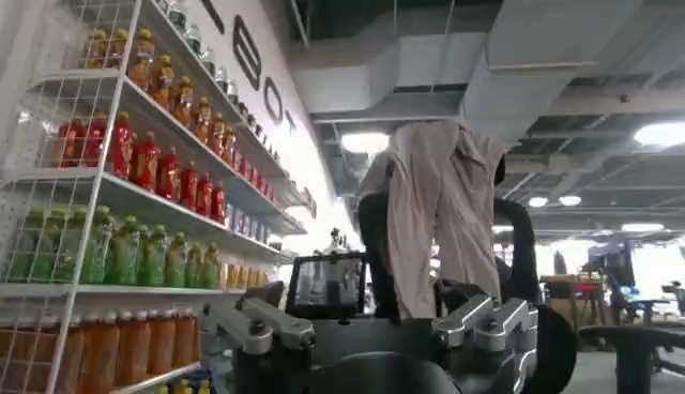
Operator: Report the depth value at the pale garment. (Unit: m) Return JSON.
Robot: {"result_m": 0.713}
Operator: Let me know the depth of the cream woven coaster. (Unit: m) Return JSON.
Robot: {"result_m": null}
